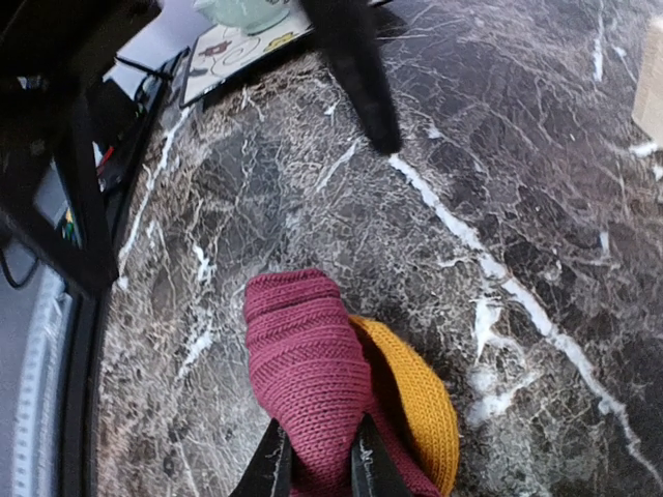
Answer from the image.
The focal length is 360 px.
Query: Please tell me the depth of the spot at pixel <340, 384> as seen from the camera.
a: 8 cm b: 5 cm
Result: a
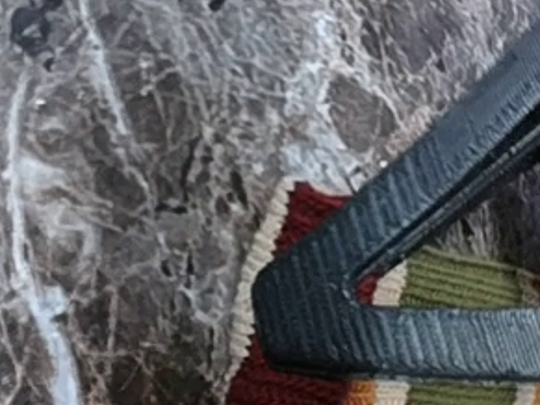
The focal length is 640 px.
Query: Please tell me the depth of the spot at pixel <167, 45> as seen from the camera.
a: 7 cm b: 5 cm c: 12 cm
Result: c
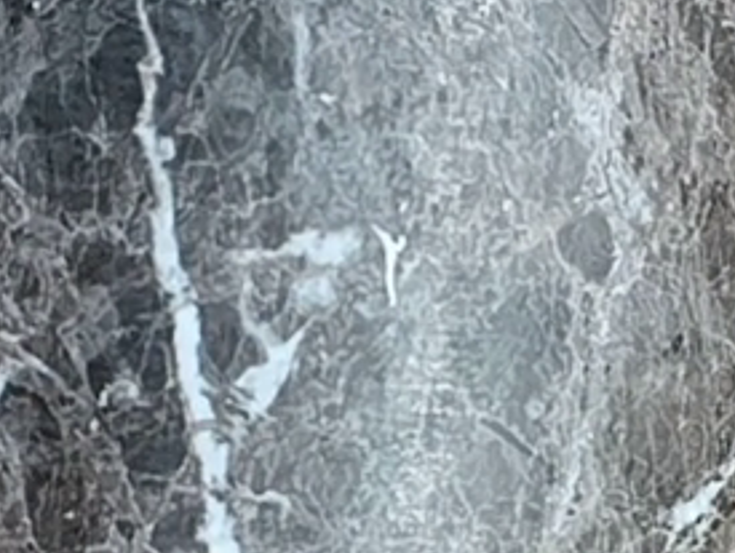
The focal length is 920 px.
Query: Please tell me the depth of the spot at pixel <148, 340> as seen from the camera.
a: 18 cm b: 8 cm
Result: a
